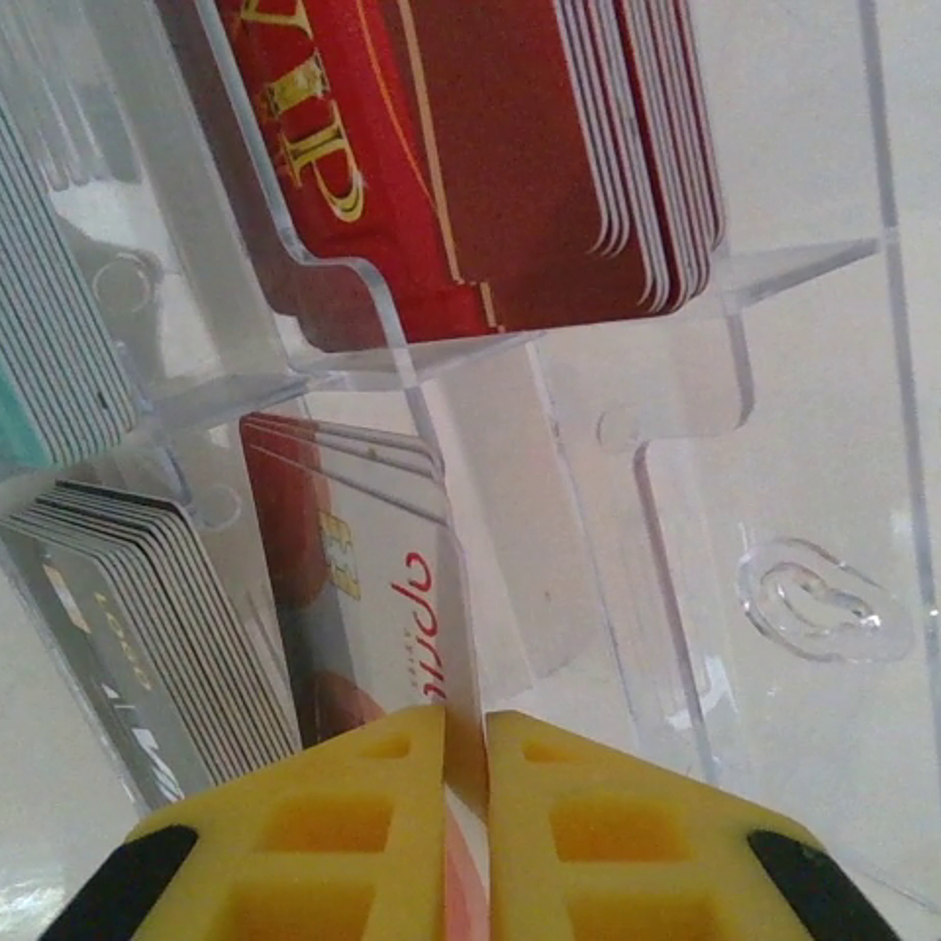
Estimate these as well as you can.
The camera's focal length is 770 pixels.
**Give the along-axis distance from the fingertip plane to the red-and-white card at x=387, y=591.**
Estimated 1.3 cm.

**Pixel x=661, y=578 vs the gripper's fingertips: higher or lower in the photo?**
Pixel x=661, y=578 is higher in the photo.

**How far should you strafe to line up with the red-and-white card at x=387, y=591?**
For the red-and-white card at x=387, y=591: 1.1 cm left.

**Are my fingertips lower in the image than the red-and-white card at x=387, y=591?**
Yes.

